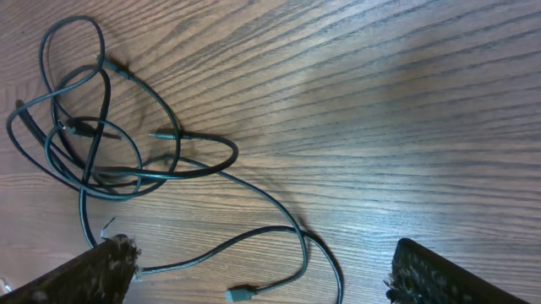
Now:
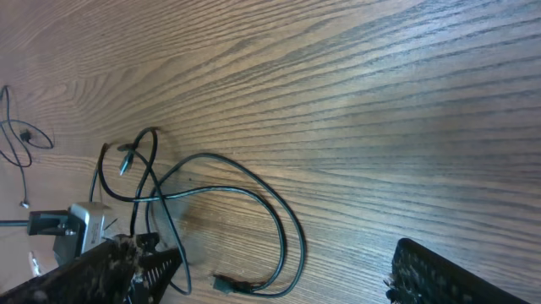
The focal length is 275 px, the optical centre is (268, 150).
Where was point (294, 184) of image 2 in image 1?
[263, 172]
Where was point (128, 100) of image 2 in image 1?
[70, 104]
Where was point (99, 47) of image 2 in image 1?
[22, 47]
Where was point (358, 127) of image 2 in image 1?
[321, 102]
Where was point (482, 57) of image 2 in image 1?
[440, 11]
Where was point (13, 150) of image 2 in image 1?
out of view
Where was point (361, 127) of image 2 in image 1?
[324, 103]
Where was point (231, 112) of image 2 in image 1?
[184, 104]
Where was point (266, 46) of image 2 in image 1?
[209, 24]
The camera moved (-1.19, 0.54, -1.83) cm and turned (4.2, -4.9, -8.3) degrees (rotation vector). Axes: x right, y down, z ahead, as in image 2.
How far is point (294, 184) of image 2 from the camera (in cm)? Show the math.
Match in image 1: (263, 172)
Lens distortion: small
Without the rotation = (263, 172) rotated by (-4.2, 4.9, 8.3) degrees = (282, 193)
Shift in x = 282 - 294 = -12 px
Pixels from centre = 282 - 268 = 14 px
Depth = (focal length * move right - pixels from centre * move ahead) / shift = (275 * (-1.19) - 14 * (-1.83)) / (-12) = (-327.25 - (-25.62)) / (-12) = -301.63 / (-12) = 25.1 cm
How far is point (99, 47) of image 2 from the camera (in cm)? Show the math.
Match in image 1: (22, 47)
Lens distortion: small
Without the rotation = (22, 47) rotated by (-4.2, 4.9, 8.3) degrees = (81, 46)
Shift in x = 81 - 99 = -18 px
Pixels from centre = 81 - 268 = -187 px
Depth = (focal length * move right - pixels from centre * move ahead) / shift = (275 * (-1.19) - (-187) * (-1.83)) / (-18) = (-327.25 - 342.21) / (-18) = -669.46 / (-18) = 37.2 cm
